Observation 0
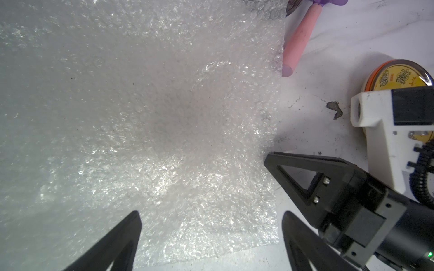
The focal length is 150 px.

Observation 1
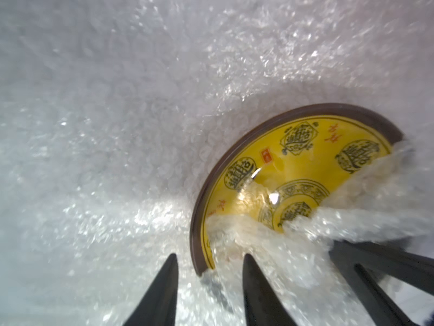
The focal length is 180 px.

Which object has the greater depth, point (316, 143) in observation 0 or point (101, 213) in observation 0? Point (316, 143) in observation 0 sits farther back.
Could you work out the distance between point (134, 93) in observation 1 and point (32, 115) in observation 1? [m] My estimate is 0.06 m.
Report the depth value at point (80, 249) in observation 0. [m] About 0.15 m.
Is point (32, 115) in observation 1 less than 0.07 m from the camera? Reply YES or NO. NO
